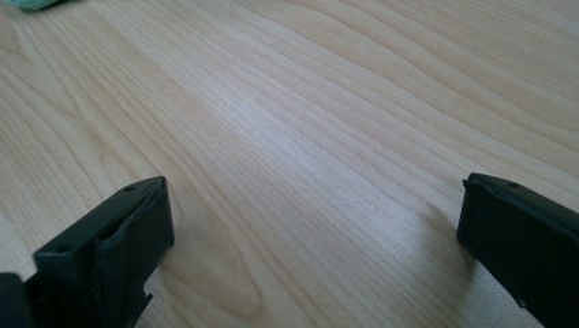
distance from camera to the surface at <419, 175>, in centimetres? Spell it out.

Eleven centimetres.

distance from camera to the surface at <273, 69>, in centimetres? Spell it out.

Thirteen centimetres.

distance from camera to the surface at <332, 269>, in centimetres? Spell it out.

Nine centimetres.

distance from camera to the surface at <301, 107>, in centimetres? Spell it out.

Twelve centimetres.

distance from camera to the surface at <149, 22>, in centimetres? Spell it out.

Fourteen centimetres.

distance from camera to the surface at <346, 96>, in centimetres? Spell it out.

Twelve centimetres.

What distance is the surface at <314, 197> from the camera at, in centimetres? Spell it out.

Eleven centimetres.

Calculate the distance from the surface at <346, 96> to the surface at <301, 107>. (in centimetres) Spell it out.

Two centimetres.

